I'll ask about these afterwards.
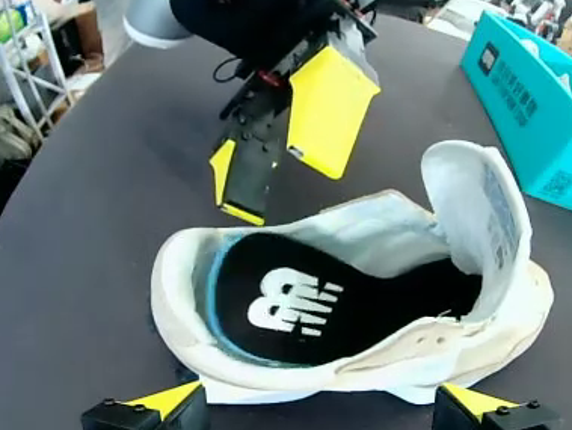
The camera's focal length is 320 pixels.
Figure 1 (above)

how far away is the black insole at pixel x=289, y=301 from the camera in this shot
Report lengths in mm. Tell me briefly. 157 mm from the camera.
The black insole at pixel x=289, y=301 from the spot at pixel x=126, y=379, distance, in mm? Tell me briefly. Around 147 mm, point to point.
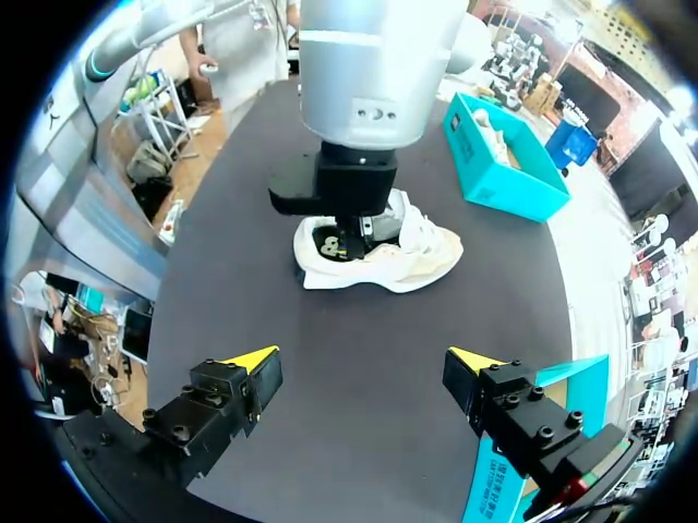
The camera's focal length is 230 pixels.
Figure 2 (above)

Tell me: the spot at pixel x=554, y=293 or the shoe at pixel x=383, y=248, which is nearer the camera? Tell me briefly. Looks like the shoe at pixel x=383, y=248.
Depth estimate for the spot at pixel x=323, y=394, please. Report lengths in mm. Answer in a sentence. Its depth is about 313 mm.
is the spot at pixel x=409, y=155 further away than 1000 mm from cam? nope
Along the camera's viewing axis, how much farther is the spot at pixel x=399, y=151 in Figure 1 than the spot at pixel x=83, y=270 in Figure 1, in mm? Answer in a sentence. The gap is 97 mm.
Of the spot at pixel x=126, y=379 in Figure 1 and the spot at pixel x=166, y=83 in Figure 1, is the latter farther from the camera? yep
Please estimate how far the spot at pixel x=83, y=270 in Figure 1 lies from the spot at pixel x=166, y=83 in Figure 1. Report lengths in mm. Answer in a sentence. That's roughly 293 mm.
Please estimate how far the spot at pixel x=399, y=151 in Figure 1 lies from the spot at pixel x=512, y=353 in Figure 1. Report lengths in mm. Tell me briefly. Looks like 244 mm.
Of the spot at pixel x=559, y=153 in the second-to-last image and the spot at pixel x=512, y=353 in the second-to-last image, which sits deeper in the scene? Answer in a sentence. The spot at pixel x=559, y=153 in the second-to-last image is the more distant one.
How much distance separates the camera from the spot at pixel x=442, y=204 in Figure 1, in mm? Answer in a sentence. Its depth is about 139 mm.
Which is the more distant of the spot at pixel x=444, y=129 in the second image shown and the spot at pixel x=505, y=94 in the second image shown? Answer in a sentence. It's the spot at pixel x=505, y=94 in the second image shown.
